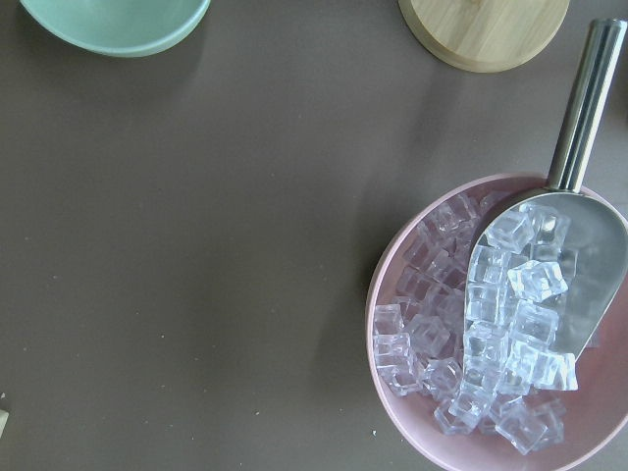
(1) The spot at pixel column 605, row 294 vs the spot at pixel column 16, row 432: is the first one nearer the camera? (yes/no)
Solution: yes
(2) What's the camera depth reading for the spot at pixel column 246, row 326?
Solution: 36 cm, roughly.
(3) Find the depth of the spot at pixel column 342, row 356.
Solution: Close to 37 cm.
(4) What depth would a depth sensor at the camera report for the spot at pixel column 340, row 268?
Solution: It's 37 cm away.
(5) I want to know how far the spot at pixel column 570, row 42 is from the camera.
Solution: Its depth is about 39 cm.
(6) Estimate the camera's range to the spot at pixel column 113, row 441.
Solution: It's roughly 35 cm from the lens.
